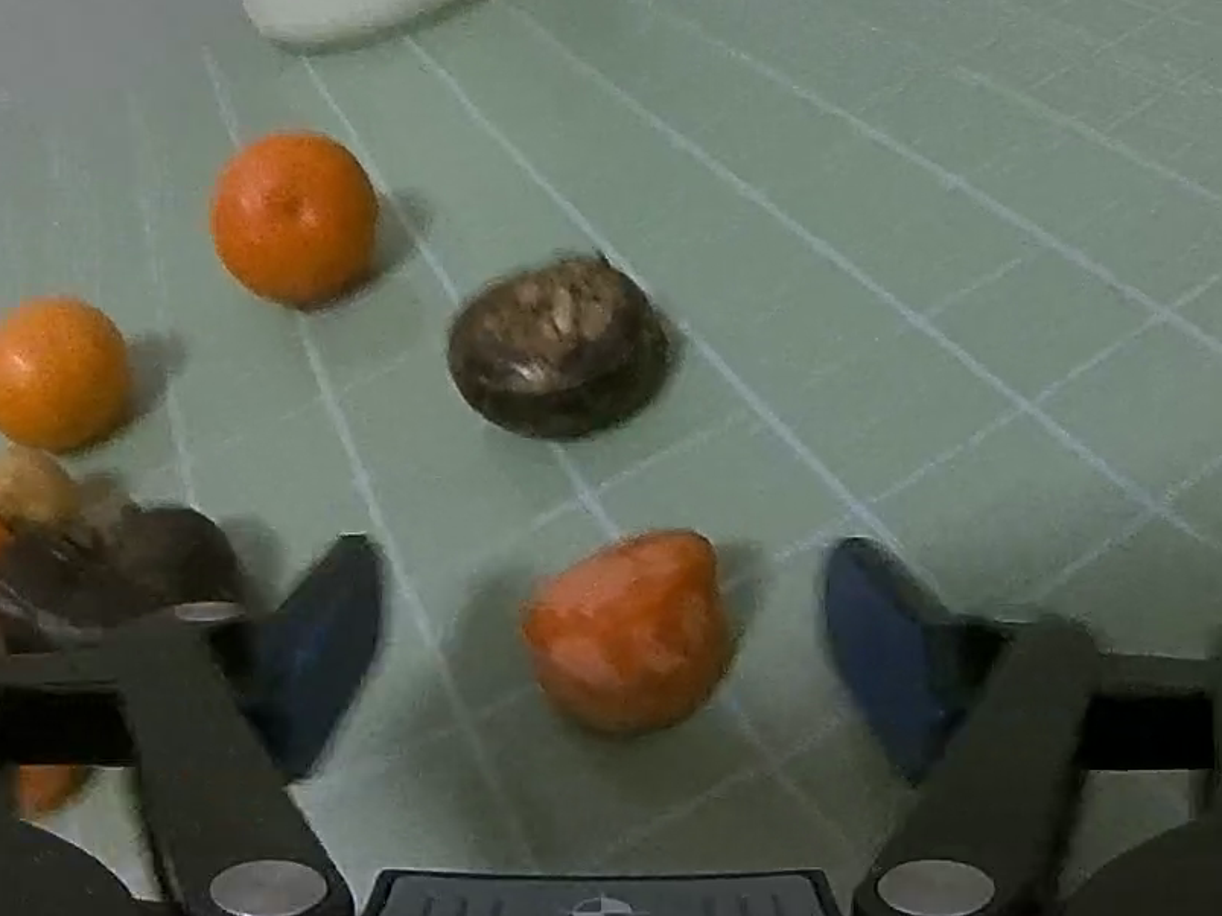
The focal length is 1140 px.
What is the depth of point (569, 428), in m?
0.217
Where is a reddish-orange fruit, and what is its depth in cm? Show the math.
Location: (627, 644)
Opposite edges: (534, 674), (728, 604)
Apparent size = sqrt((728 - 534)^2 + (674 - 604)^2) = 206 px
Real size: about 3.1 cm
Distance = focal length * real size / apparent size = 1140 * 3.1 / 206 = 17.2 cm
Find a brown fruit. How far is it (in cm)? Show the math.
Location: (557, 365)
Opposite edges: (460, 392), (657, 308)
Apparent size = sqrt((657 - 460)^2 + (392 - 308)^2) = 214 px
Real size: about 4.2 cm
Distance = focal length * real size / apparent size = 1140 * 4.2 / 214 = 22.4 cm
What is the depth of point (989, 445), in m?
0.192
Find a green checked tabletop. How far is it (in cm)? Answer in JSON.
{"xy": [1137, 149], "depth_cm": 24.9}
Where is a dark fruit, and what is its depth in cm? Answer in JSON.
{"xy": [111, 589], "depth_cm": 18.1}
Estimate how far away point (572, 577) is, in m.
0.169
